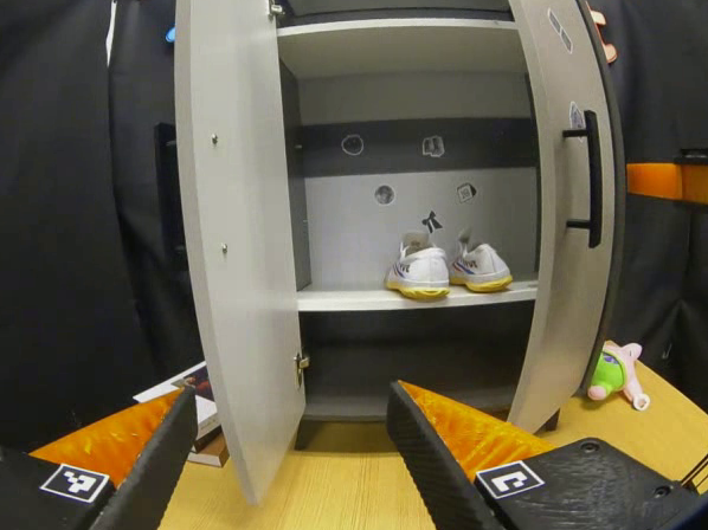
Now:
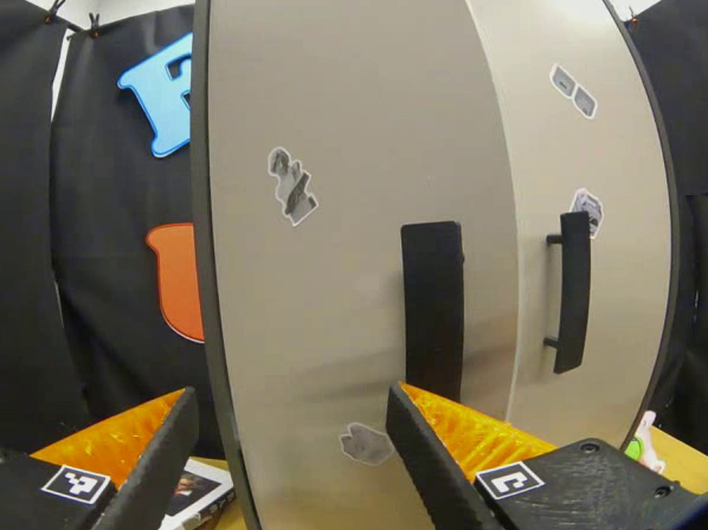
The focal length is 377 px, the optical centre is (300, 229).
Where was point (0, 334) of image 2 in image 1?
[67, 254]
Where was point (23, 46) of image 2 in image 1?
[77, 10]
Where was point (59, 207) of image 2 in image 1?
[118, 145]
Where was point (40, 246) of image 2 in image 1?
[102, 179]
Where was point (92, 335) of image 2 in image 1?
[146, 255]
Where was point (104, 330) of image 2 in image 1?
[157, 250]
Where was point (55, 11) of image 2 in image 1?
out of view
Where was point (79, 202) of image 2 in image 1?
[136, 141]
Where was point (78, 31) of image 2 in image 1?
out of view
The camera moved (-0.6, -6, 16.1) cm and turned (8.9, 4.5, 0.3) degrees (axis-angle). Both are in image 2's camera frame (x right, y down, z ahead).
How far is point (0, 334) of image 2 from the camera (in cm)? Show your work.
In image 1: (67, 254)
Lens distortion: too large to triangulate
Depth by eye ≈ 59.8 cm
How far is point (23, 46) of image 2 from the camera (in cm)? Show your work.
In image 1: (77, 10)
Lens distortion: too large to triangulate
Depth by eye ≈ 63.8 cm
